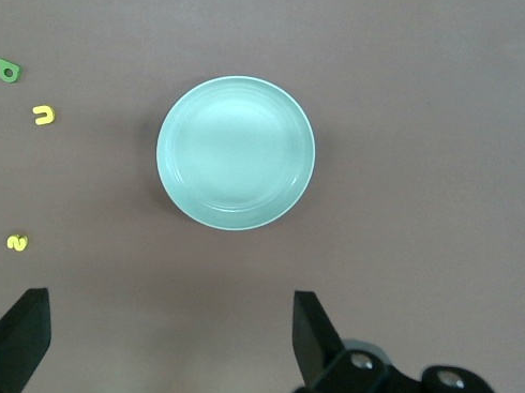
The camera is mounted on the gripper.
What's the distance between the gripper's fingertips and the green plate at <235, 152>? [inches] 15.0 inches
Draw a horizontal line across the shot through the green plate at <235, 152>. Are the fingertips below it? yes
